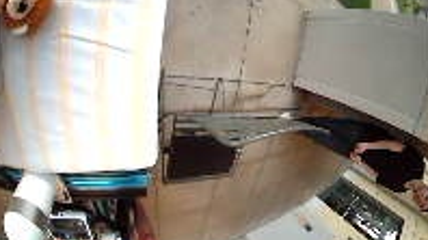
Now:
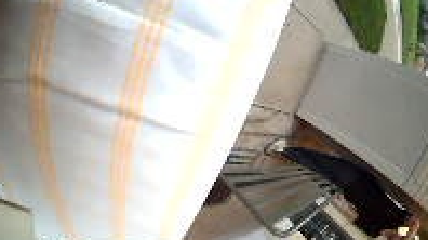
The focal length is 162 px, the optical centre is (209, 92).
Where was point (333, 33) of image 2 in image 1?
[313, 0]
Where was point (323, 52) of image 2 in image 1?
[305, 20]
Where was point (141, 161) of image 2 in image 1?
[108, 70]
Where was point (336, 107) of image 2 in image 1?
[328, 68]
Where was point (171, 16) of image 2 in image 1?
[109, 0]
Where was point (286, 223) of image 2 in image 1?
[315, 201]
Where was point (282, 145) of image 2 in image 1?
[287, 118]
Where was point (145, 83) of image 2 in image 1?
[104, 28]
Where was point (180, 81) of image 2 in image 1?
[118, 25]
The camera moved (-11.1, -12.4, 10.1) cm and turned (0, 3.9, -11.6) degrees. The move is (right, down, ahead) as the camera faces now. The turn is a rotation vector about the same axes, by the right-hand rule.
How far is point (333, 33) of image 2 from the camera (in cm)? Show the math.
Same point in image 1: (313, 0)
Lens distortion: too large to triangulate
Depth ≈ 132.5 cm
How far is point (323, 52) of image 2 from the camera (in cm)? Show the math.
Same point in image 1: (305, 20)
Lens distortion: too large to triangulate
Depth ≈ 133.9 cm
